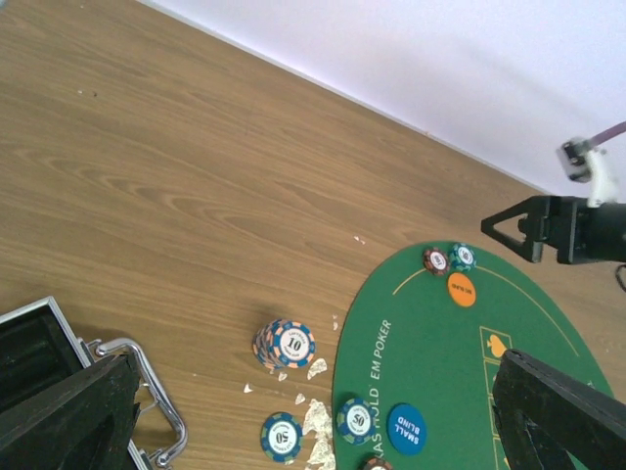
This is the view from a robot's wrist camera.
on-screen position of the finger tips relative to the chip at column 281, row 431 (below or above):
above
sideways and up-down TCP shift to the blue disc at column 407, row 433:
0.098 meters to the right, 0.279 meters down
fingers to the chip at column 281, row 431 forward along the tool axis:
0.165 meters
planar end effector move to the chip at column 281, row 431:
0.028 meters to the left, 0.233 meters down
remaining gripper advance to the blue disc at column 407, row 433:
0.199 meters
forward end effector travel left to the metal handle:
0.172 meters
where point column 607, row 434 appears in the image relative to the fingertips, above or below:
below
